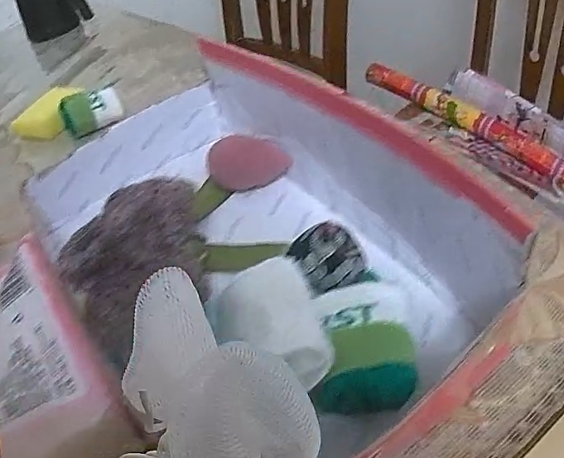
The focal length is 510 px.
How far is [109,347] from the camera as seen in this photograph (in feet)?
0.71

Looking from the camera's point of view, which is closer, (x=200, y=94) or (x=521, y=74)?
(x=200, y=94)

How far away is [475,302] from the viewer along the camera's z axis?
0.798 feet

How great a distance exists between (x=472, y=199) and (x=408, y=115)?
0.77 meters

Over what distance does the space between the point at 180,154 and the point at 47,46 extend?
1.600 ft

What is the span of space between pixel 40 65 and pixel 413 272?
0.62 meters

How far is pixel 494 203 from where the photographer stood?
19.5cm

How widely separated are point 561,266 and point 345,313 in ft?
0.55

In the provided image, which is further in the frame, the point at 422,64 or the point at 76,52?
the point at 422,64

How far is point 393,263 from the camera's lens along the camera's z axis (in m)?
0.29

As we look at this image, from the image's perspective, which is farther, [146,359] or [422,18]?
[422,18]

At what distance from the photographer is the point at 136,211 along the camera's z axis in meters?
0.21

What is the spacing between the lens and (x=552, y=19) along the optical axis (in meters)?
0.76

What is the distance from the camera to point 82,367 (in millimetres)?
201

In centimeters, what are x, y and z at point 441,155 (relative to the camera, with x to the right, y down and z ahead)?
(6.9, -3.5, 21.5)

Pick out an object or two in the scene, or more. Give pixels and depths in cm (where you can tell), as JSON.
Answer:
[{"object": "pink box", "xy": [383, 119], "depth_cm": 24.0}, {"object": "white mesh puff", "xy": [233, 405]}, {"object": "mug", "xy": [49, 7], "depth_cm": 71.2}]

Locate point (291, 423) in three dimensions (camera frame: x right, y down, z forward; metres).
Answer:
(0.003, 0.043, 0.108)

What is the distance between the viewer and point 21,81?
621 millimetres
